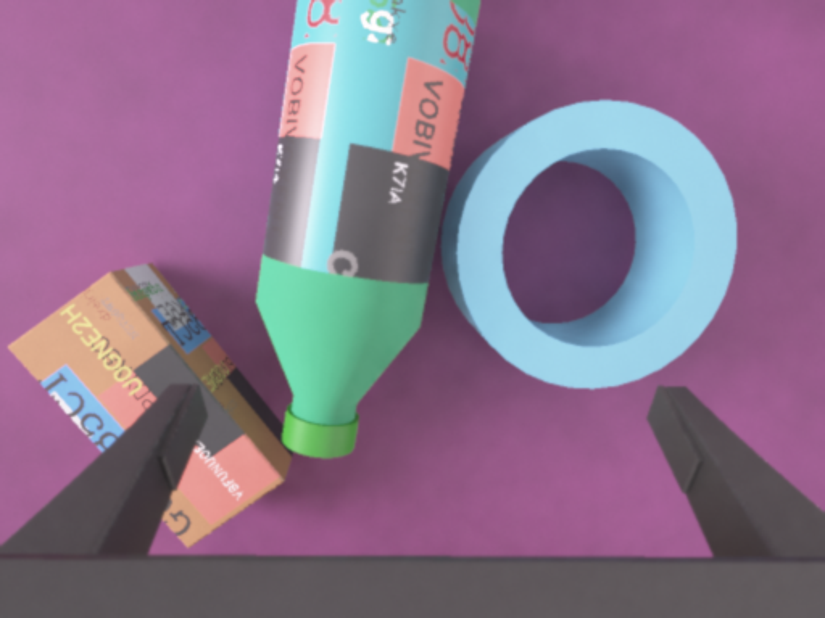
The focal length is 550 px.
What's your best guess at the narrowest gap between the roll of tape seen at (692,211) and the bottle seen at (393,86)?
0.6 cm.

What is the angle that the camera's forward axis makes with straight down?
10 deg.

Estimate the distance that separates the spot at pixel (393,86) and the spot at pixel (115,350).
14.2 cm.

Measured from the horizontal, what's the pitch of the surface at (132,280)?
90 deg.

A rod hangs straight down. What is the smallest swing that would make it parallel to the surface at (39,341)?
90 deg.

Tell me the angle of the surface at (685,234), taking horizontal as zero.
89 deg.

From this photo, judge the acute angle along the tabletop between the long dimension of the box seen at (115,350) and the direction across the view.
55 deg.

